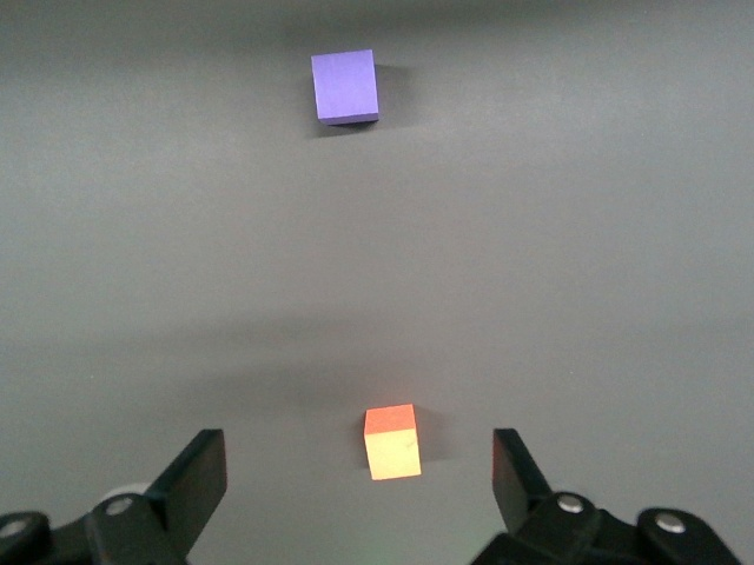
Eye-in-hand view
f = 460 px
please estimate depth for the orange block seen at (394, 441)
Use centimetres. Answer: about 54.4 cm
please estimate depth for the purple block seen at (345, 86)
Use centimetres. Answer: about 45.7 cm
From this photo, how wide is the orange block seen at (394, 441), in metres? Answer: about 0.065 m
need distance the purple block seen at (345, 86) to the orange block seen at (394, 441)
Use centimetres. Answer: about 40.1 cm
